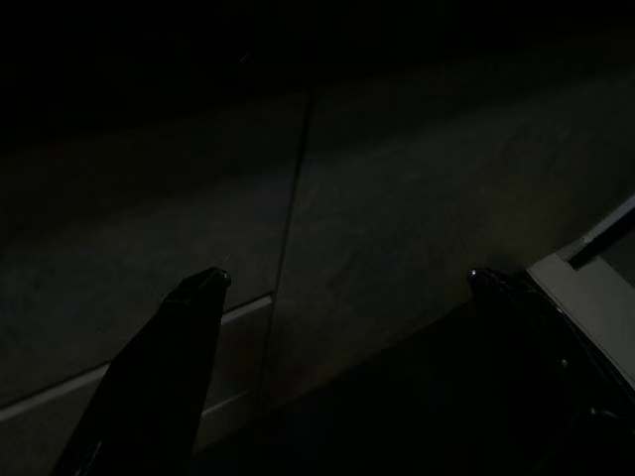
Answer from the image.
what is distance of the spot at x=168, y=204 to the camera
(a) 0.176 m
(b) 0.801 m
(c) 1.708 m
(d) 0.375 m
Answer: (a) 0.176 m
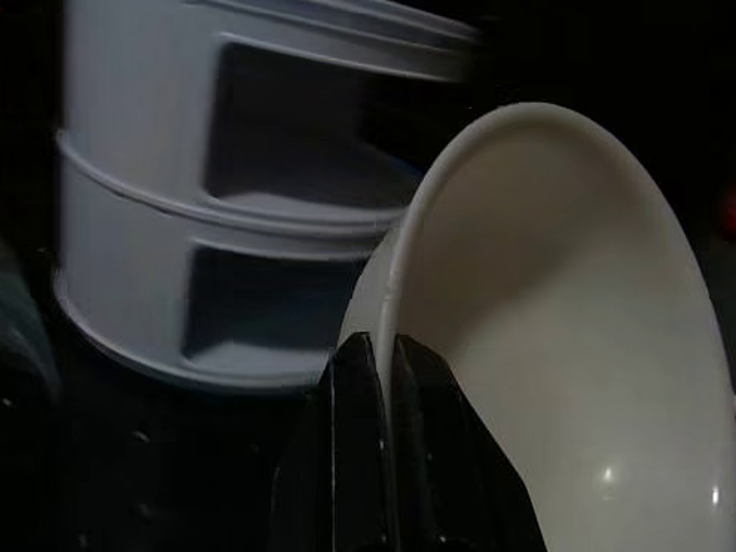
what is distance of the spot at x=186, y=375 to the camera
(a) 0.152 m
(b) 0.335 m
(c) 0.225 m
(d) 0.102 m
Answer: (b) 0.335 m
